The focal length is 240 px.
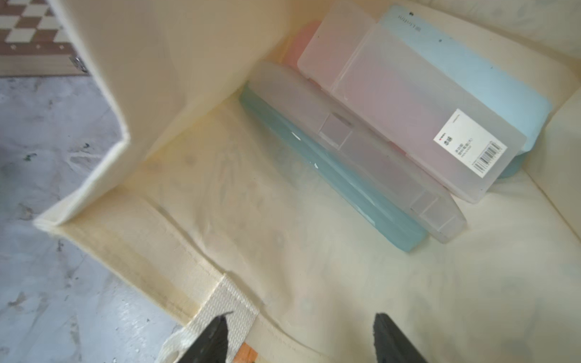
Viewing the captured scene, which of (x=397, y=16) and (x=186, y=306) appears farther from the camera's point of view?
(x=397, y=16)

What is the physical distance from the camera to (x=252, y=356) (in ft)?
0.493

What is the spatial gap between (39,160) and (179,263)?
0.869 feet

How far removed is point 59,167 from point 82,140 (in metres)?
0.036

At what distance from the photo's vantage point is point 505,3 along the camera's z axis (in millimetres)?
199

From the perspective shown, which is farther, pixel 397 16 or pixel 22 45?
pixel 22 45

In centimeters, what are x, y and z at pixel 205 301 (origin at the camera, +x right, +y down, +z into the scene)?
(-4.6, 6.1, 13.1)

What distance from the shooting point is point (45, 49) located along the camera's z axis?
31.2 cm

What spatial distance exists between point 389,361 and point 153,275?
108 mm

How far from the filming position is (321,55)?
221 millimetres

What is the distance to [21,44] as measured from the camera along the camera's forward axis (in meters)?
0.313

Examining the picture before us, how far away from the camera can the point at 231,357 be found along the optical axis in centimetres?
14.1

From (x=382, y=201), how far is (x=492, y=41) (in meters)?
0.178

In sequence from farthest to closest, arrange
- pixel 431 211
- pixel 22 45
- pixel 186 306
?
pixel 22 45 → pixel 431 211 → pixel 186 306

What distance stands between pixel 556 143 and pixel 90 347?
1.361ft

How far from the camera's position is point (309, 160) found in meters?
0.218

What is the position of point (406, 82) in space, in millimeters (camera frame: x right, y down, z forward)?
(102, -81, 211)

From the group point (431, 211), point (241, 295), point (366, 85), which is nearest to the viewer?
point (241, 295)

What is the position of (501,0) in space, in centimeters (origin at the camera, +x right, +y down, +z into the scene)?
(17.8, -14.2, 19.9)

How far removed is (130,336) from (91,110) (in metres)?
0.253

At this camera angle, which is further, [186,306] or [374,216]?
[374,216]

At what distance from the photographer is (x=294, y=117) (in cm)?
21.3

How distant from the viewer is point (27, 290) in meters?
0.214
